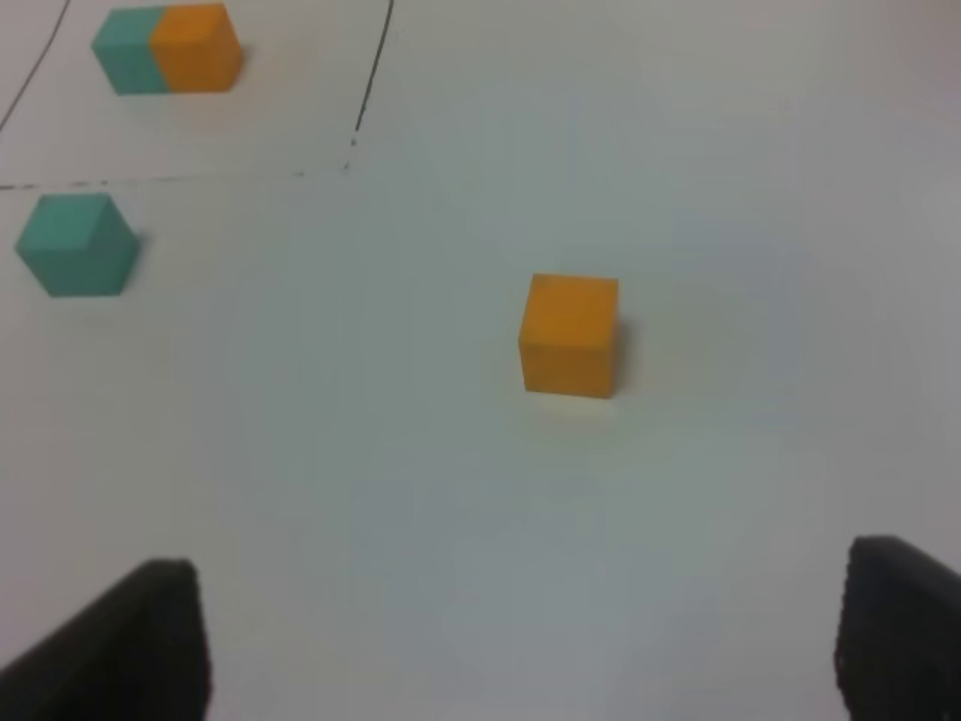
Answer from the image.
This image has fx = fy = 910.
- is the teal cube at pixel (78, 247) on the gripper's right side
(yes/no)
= No.
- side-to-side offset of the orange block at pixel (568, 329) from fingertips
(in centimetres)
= right: 4.2
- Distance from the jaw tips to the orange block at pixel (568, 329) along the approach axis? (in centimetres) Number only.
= 27.0
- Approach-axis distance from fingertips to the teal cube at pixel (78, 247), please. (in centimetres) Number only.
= 36.3
